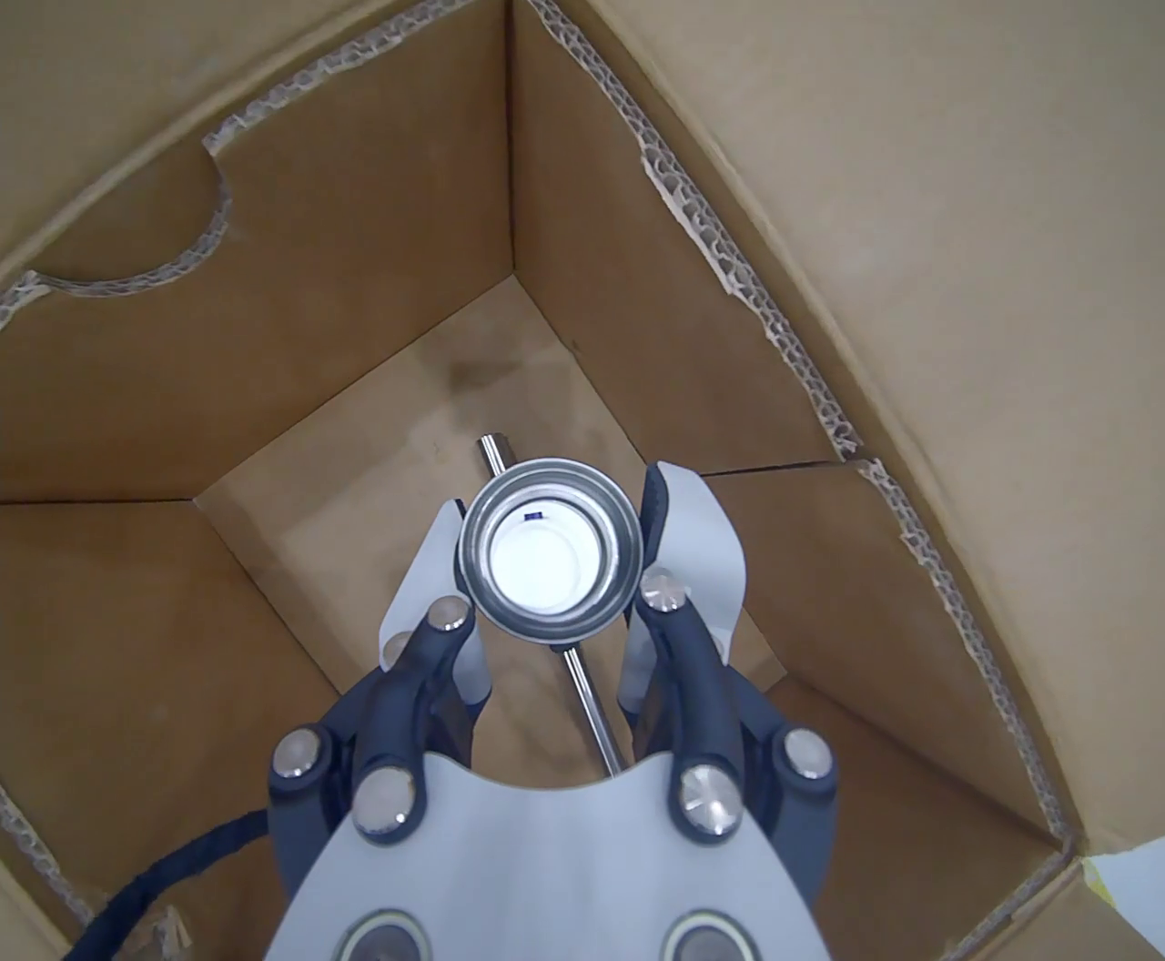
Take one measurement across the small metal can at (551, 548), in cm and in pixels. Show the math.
Actual size ≈ 3.9 cm
Edges: (529, 640), (573, 462)
Apparent size = sqrt((573 - 529)^2 + (640 - 462)^2) = 183 px
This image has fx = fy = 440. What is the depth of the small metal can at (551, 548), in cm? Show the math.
Depth = focal length * actual size / apparent size = 440 * 3.9 / 183 = 9.4 cm
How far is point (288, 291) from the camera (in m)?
0.142
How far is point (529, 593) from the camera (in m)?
0.094
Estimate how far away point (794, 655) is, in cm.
24.3
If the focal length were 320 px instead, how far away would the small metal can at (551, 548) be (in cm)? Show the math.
Depth = focal length * actual size / apparent size = 320 * 3.9 / 183 = 6.8 cm
